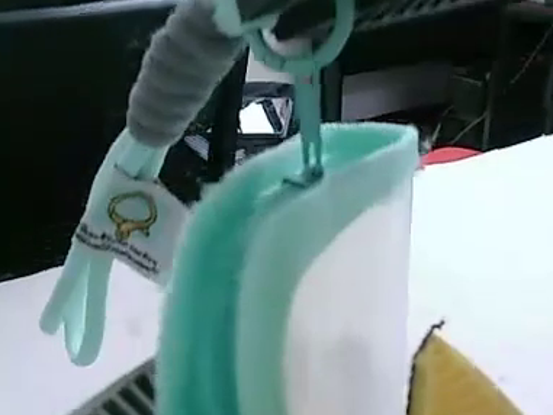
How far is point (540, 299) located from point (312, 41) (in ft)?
1.163

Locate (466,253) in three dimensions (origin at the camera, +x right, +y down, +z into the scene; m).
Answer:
(0.137, 0.033, 0.482)

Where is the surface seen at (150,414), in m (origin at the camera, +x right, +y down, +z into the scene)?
(-0.020, 0.032, 0.101)

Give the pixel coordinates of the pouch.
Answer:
(315,356)

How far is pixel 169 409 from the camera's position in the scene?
9.6cm

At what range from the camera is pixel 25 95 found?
631mm

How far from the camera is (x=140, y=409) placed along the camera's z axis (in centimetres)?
10.2

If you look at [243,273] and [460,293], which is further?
[460,293]

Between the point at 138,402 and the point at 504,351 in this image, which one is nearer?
the point at 138,402

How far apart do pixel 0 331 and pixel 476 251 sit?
335 mm

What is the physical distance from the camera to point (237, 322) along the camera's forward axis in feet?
0.313

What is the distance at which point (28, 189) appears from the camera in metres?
0.699

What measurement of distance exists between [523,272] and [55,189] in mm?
489

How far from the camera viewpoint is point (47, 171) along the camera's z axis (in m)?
0.696

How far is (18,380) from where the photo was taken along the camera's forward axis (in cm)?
37.8

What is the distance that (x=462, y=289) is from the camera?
1.455 ft

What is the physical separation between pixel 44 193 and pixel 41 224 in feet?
0.131
